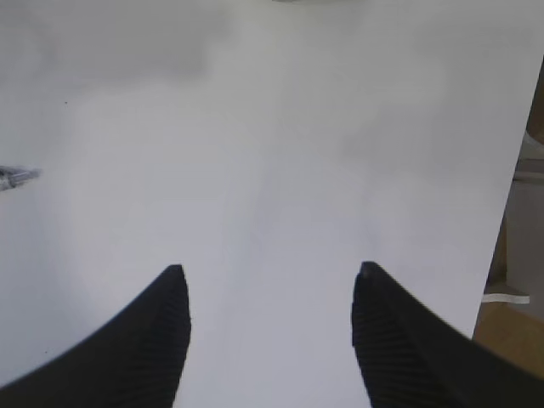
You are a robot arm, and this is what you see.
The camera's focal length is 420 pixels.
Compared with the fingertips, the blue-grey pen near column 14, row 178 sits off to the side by sixteen centimetres left.
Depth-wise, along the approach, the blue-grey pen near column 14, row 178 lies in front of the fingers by sixteen centimetres.
